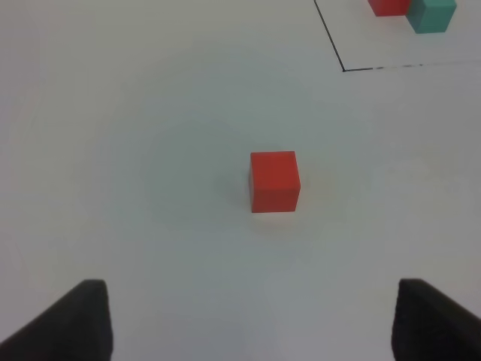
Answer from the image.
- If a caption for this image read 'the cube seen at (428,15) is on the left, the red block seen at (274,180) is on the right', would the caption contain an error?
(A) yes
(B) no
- (A) yes
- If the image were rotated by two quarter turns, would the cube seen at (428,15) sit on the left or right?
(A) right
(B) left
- (B) left
